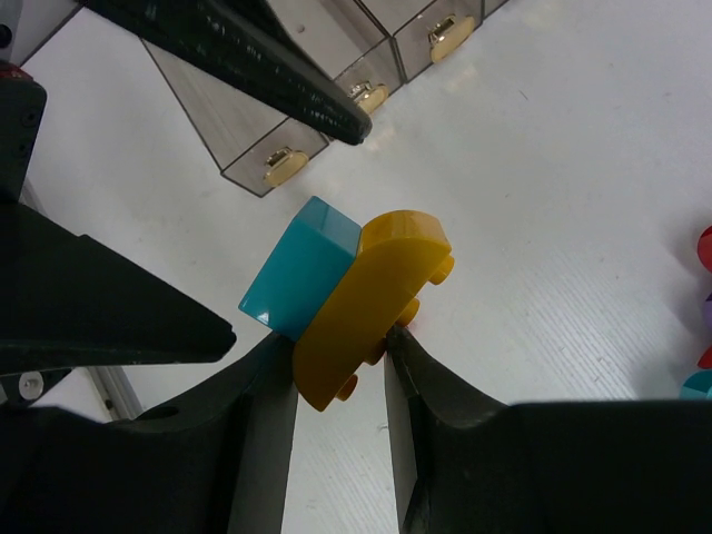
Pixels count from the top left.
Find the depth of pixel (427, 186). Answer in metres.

0.35 m.

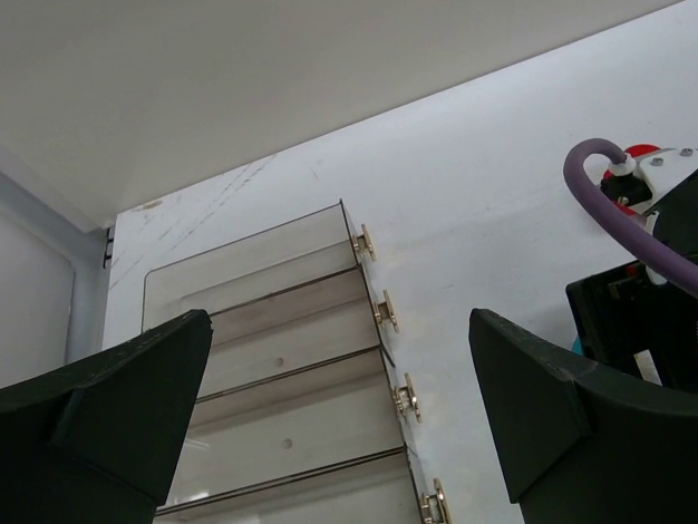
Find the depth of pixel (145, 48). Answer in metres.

0.46 m.

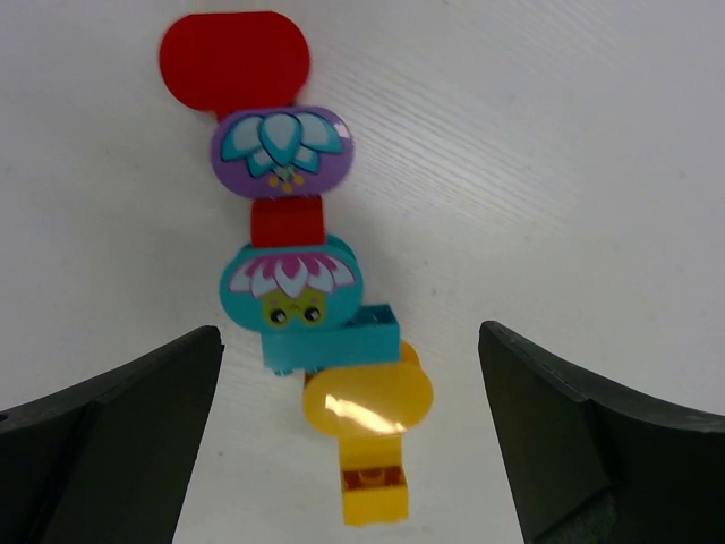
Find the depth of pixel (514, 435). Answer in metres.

0.11 m.

